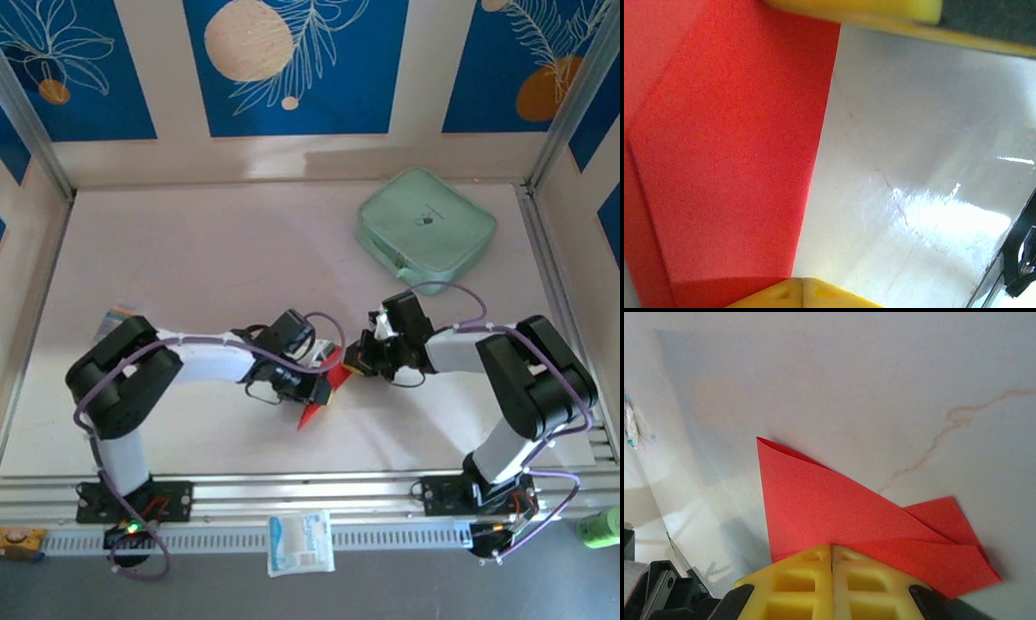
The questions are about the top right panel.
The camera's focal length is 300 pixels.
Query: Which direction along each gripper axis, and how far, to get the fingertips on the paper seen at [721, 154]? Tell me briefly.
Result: Estimate: 1.9 cm to the left, 4.8 cm up and 0.5 cm back.
